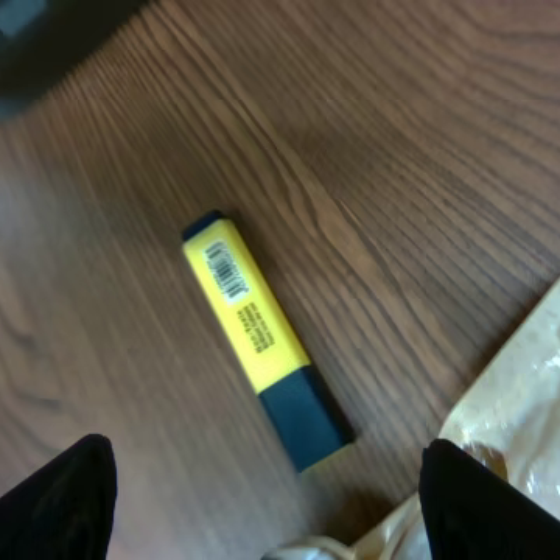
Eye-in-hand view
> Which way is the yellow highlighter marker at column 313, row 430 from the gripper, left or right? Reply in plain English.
Right for the yellow highlighter marker.
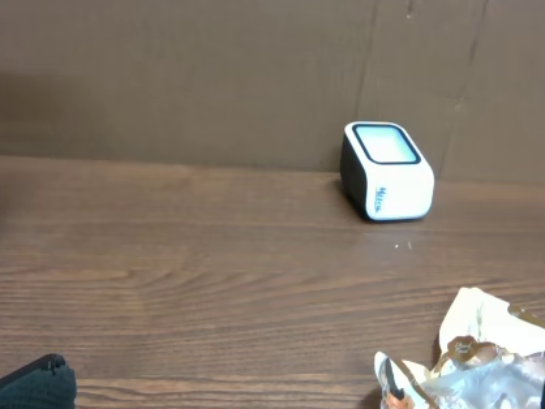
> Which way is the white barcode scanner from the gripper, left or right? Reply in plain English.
Right for the white barcode scanner.
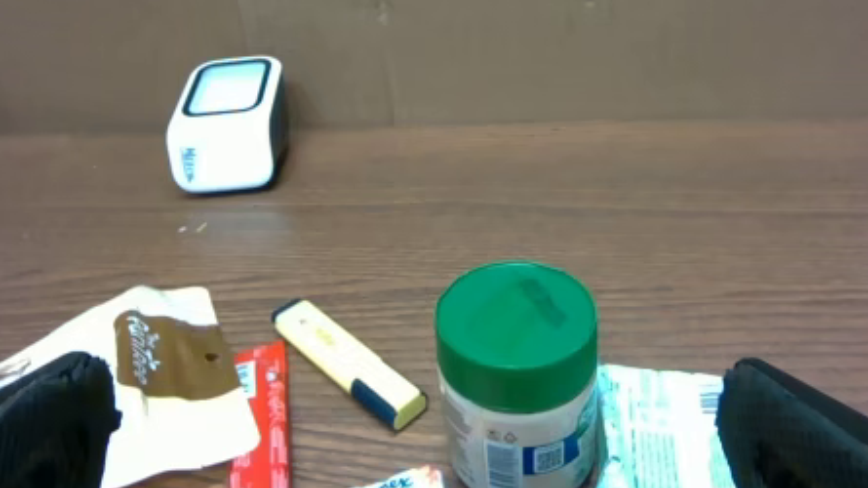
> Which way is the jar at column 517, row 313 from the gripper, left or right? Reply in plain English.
Right for the jar.
